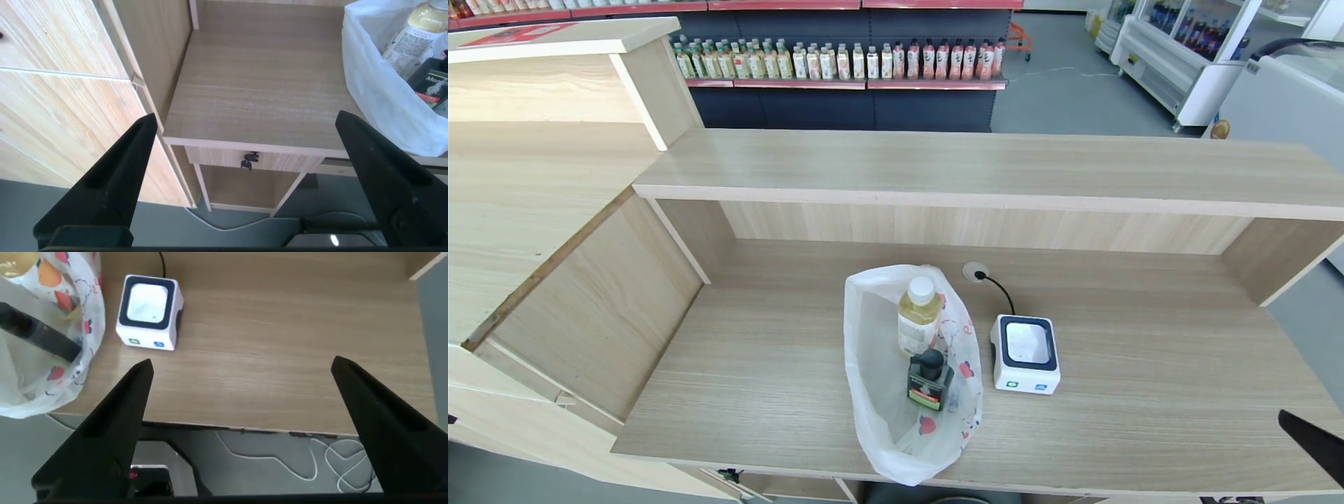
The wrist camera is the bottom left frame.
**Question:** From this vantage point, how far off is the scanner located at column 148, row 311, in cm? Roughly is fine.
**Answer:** 38 cm

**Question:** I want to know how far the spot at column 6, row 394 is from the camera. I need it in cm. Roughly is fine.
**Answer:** 36 cm

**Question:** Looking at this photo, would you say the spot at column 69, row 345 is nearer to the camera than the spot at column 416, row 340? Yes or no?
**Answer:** yes

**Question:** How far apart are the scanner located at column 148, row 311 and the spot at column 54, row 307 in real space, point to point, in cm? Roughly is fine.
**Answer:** 17 cm

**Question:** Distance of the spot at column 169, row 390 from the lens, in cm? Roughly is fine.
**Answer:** 41 cm

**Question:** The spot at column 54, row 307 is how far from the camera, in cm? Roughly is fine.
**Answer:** 40 cm

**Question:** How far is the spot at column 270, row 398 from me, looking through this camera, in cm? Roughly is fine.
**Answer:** 41 cm

